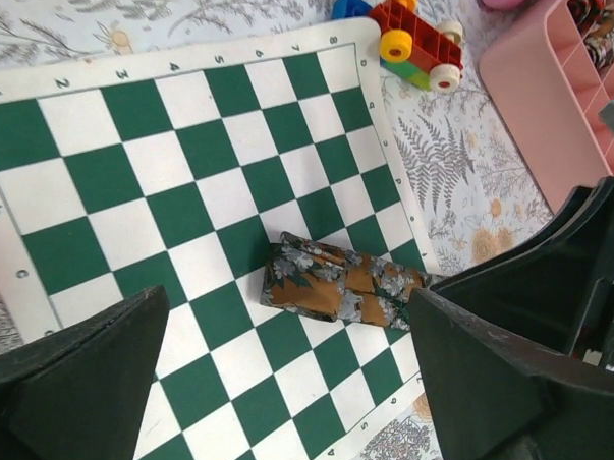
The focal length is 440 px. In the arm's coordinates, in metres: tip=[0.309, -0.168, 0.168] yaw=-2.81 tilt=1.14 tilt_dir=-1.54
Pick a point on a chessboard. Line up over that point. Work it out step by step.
Chessboard: at (136, 164)
Going straight down, the gripper lands at: (155, 308)
Gap right in the image ≈ -0.018 m
Gap up in the image ≈ 0.091 m
Image right, in the arm's axes = (cos(yaw), sin(yaw)) = (cos(-2.81), sin(-2.81)) = (-0.946, -0.326)
Image up, in the arm's axes = (-sin(yaw), cos(yaw)) = (0.326, -0.946)
Move = gap right · image right + gap up · image up = -0.018 · (-0.946, -0.326) + 0.091 · (0.326, -0.946) = (0.047, -0.080) m
Goal = tip + move = (0.309, -0.168) + (0.047, -0.080) = (0.356, -0.248) m
Length of the move = √(0.047² + (-0.080)²) = 0.093 m
Lined up already (within 0.02 m)? 0.093 ≥ 0.02, so no
